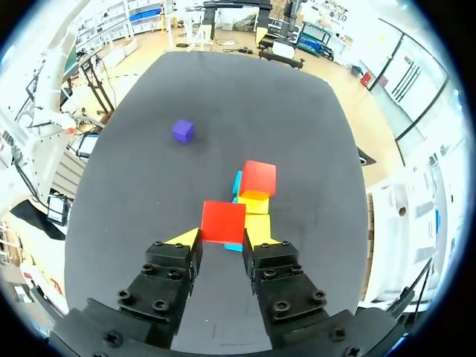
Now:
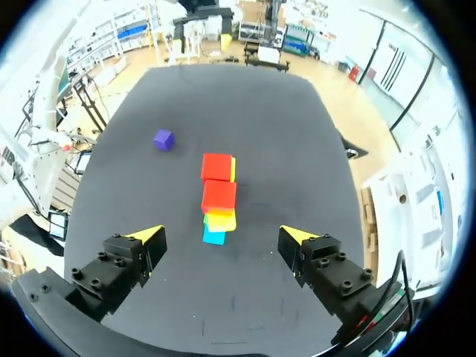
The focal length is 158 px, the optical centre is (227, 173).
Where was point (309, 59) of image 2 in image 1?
[323, 59]
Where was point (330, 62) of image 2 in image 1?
[343, 65]
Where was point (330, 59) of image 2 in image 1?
[344, 62]
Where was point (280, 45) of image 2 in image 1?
[295, 42]
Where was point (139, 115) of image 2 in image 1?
[154, 101]
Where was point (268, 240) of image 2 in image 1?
hidden
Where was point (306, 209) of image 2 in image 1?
[322, 215]
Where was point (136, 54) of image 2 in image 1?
[147, 37]
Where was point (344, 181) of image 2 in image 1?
[357, 190]
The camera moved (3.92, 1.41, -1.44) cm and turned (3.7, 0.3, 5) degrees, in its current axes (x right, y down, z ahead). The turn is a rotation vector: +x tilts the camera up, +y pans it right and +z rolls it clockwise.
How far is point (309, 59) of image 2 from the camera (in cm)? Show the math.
In image 1: (323, 59)
Lens distortion: too large to triangulate
Depth by eye ~ 271.8 cm
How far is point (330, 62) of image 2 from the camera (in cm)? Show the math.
In image 1: (343, 65)
Lens distortion: too large to triangulate
Depth by eye ~ 285.4 cm
